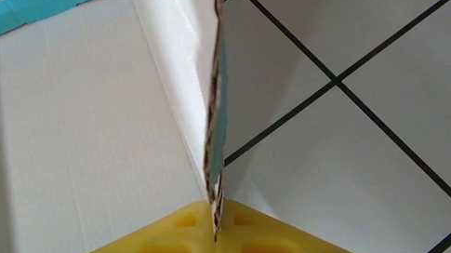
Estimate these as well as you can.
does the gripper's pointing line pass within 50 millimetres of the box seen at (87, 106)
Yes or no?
No.

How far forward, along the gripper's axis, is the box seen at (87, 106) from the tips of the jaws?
150 millimetres.

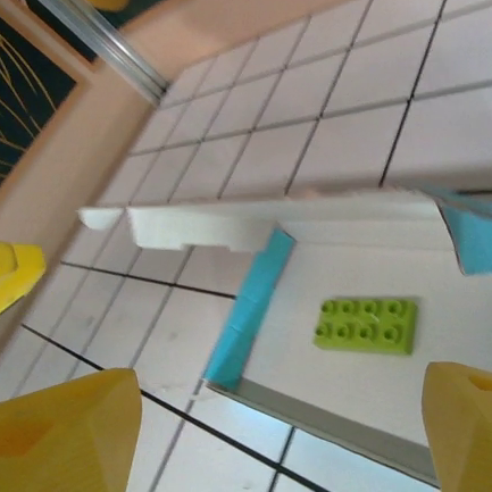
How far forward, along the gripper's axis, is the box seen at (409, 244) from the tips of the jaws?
194 millimetres.

